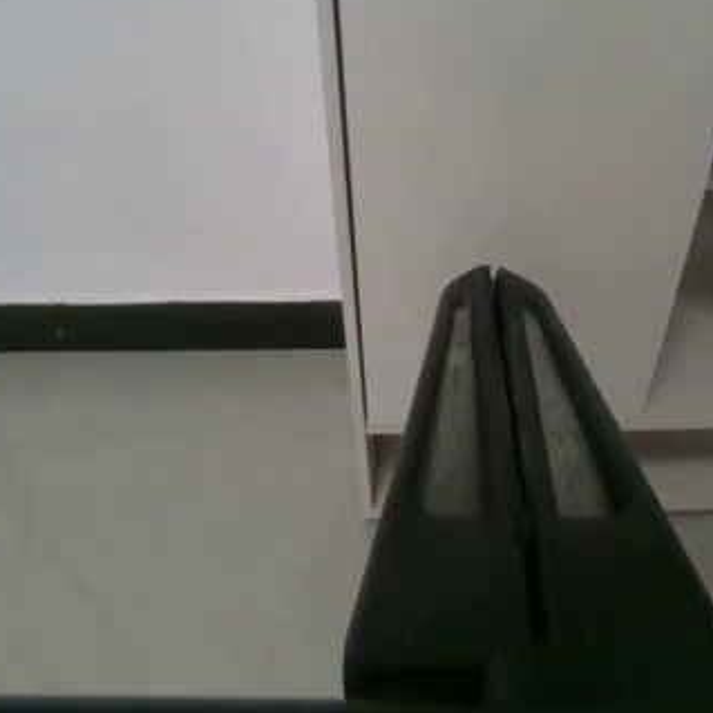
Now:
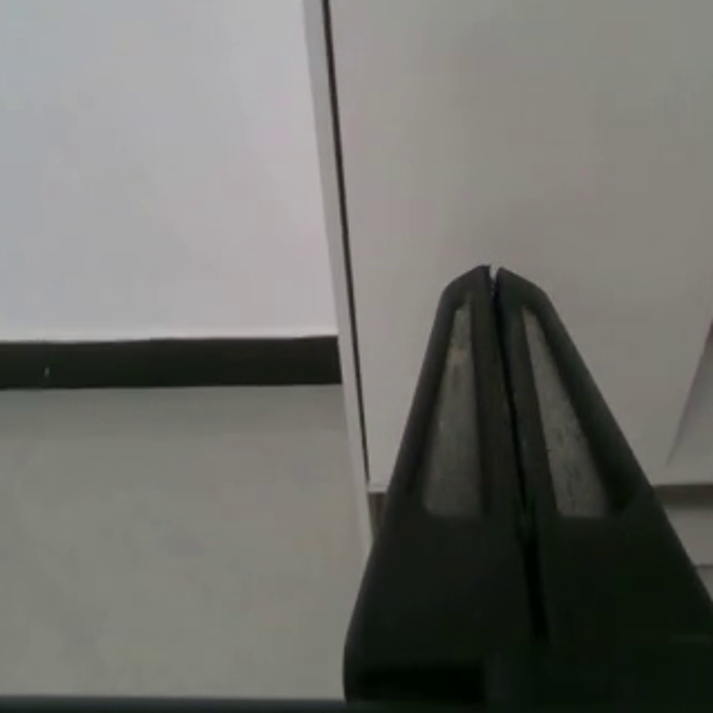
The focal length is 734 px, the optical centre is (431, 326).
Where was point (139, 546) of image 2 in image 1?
[150, 492]
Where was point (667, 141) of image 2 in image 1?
[637, 96]
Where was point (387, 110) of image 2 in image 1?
[387, 64]
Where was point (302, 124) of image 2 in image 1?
[306, 94]
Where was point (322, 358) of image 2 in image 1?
[326, 322]
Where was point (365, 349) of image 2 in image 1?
[365, 290]
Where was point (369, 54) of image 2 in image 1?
[372, 12]
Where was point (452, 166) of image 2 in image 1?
[445, 117]
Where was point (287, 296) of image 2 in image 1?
[290, 260]
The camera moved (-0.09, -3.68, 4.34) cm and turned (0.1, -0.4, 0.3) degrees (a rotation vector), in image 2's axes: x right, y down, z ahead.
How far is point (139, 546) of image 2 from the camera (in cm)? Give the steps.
In image 1: (150, 492)
Lens distortion: small
Without the rotation = (150, 492) rotated by (-0.1, 0.4, -0.3) degrees = (157, 494)
Parallax in y = 494 - 546 = -52 px
Pixels from centre = 494 - 326 = 168 px
Depth = (focal length * move down - pixels from centre * move ahead) / parallax = (734 * (-3.68) - 168 * 4.34) / (-52) = (-2701.12 - 729.12) / (-52) = -3430.24 / (-52) = 66.0 cm
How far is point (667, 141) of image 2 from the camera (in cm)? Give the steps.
In image 1: (637, 96)
Lens distortion: small
Without the rotation = (637, 96) rotated by (-0.1, 0.4, -0.3) degrees = (641, 96)
Parallax in y = 96 - 141 = -45 px
Pixels from centre = 96 - 326 = -230 px
Depth = (focal length * move down - pixels from centre * move ahead) / parallax = (734 * (-3.68) - (-230) * 4.34) / (-45) = (-2701.12 - (-998.2)) / (-45) = -1702.92 / (-45) = 37.8 cm
